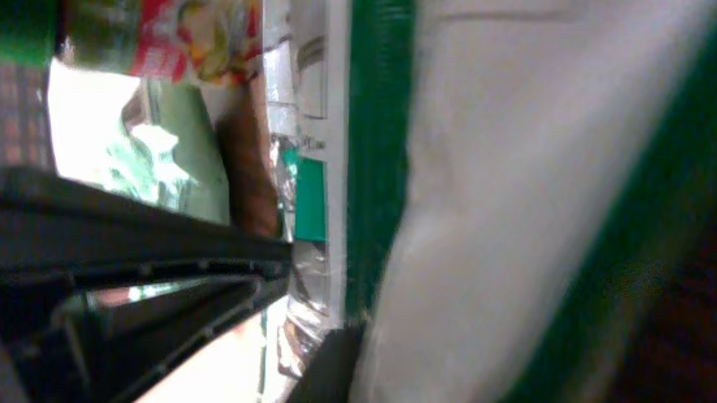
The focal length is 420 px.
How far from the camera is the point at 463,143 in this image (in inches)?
2.84

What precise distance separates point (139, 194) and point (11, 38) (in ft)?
0.287

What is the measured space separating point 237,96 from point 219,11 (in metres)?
0.050

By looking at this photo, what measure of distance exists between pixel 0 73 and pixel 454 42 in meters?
0.595

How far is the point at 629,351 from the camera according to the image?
0.074 metres

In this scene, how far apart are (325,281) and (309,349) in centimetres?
2.5

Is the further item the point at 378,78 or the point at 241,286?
the point at 241,286

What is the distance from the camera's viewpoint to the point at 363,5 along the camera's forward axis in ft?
0.246

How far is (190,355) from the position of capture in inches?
4.91

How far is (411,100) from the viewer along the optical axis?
3.03 inches

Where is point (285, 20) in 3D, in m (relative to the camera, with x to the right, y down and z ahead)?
(-0.017, -0.043, 0.099)

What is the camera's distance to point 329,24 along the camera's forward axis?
80 mm

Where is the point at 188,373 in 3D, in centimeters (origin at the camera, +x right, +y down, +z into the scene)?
(-9.9, 10.0, 24.7)

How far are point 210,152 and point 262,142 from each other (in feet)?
0.097

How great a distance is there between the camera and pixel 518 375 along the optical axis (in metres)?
0.072

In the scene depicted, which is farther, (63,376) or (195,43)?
(195,43)

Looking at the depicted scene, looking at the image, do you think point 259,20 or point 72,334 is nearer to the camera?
point 72,334

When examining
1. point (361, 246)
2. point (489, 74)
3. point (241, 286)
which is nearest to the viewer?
point (489, 74)

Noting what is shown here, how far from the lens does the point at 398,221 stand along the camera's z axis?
8.3cm

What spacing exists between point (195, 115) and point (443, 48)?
137 millimetres

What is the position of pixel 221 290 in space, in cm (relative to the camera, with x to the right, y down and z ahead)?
(-4.2, 2.7, 13.1)

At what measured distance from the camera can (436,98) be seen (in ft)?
0.242

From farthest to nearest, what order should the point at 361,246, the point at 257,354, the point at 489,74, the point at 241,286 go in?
the point at 257,354, the point at 241,286, the point at 361,246, the point at 489,74
